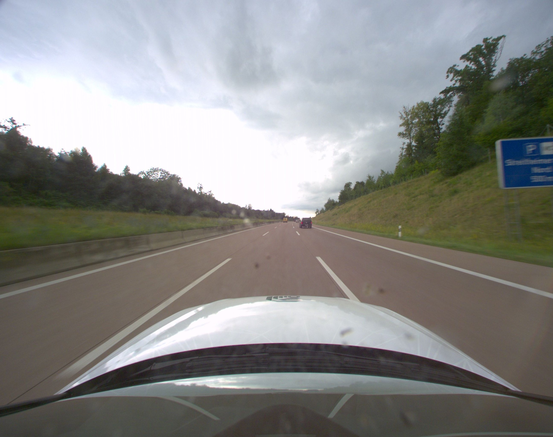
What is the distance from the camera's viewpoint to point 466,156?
30431 millimetres

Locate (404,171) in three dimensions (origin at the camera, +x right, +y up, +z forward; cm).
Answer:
(2592, 944, 4320)

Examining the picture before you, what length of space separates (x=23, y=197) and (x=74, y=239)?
167 feet

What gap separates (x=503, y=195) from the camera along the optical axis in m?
16.5

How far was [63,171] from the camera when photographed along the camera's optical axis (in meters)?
47.6

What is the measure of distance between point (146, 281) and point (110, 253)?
181 inches

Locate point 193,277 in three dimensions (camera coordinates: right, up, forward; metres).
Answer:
(-2.26, -1.54, 5.40)

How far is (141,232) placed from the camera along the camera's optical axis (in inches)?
410

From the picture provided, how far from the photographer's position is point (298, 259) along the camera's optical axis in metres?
7.83

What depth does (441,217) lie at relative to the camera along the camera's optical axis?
19205mm

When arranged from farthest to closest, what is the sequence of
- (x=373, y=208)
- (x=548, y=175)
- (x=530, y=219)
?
(x=373, y=208) > (x=530, y=219) > (x=548, y=175)

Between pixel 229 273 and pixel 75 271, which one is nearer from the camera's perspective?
pixel 229 273

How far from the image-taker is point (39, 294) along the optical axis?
436cm

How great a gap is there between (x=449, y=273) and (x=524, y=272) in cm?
201

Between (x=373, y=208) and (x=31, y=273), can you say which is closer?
(x=31, y=273)

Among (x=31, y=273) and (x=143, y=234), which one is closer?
(x=31, y=273)

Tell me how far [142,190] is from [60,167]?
1713 cm

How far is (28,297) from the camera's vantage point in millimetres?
4202

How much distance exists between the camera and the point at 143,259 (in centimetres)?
810

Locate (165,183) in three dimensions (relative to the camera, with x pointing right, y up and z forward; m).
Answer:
(-44.14, 12.83, 79.70)

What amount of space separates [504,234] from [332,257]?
1105 cm

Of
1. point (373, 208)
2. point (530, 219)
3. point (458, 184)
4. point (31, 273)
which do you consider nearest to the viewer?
point (31, 273)

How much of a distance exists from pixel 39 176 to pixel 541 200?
74.7 meters
